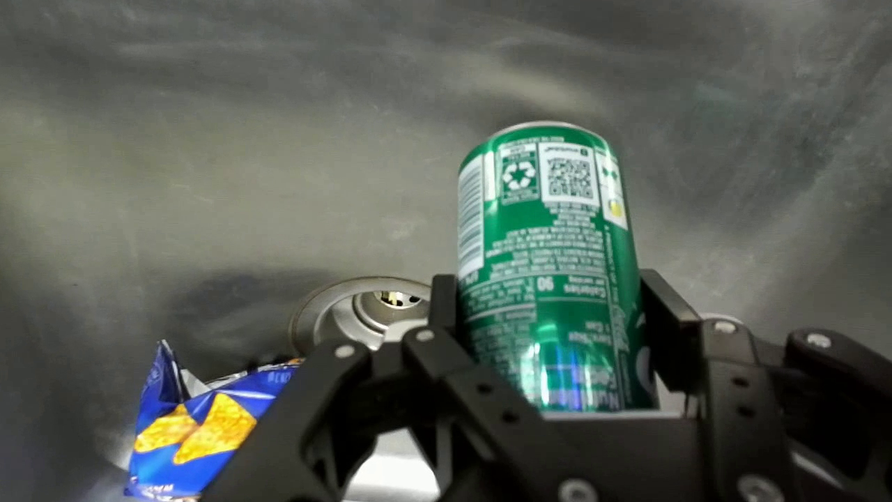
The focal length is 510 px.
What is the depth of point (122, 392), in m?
0.29
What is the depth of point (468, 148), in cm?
20.2
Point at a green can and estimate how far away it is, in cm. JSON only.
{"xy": [549, 283], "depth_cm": 13.6}
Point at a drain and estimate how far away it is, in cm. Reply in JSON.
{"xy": [348, 311], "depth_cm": 26.7}
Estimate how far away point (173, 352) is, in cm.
27.4
